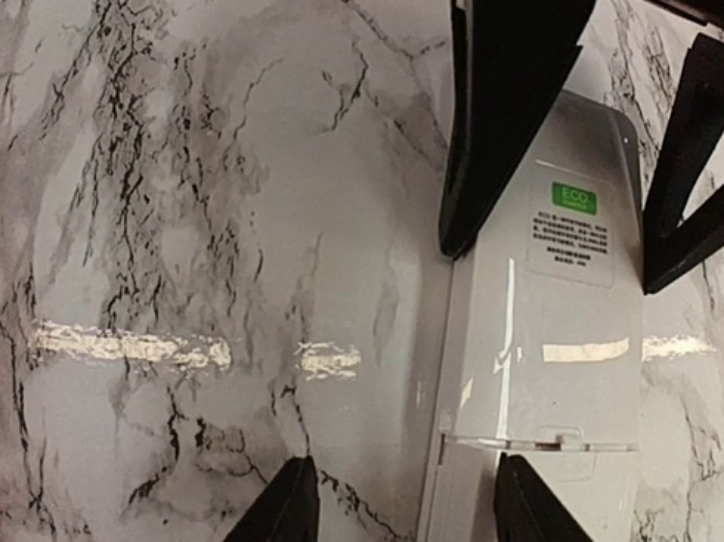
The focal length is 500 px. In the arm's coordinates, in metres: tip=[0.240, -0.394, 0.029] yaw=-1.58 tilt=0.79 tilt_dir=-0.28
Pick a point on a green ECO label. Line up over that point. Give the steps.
Green ECO label: pixel (569, 194)
Going straight down, the gripper lands at: (383, 466)
Error right in the image ≈ 0.047 m
Error up in the image ≈ 0.069 m
Image right, in the arm's axes = (cos(yaw), sin(yaw)) = (cos(-1.58), sin(-1.58)) = (-0.009, -1.000)
Image up, in the arm's axes = (-sin(yaw), cos(yaw)) = (1.000, -0.009)
Move = error right · image right + error up · image up = 0.047 · (-0.009, -1.000) + 0.069 · (1.000, -0.009) = (0.069, -0.048) m
Target = tip + move = (0.240, -0.394) + (0.069, -0.048) = (0.309, -0.442) m
Length of the move = √(0.069² + (-0.048)²) = 0.084 m
Lined up before the move (within 0.02 m)? 0.084 ≥ 0.02, so no
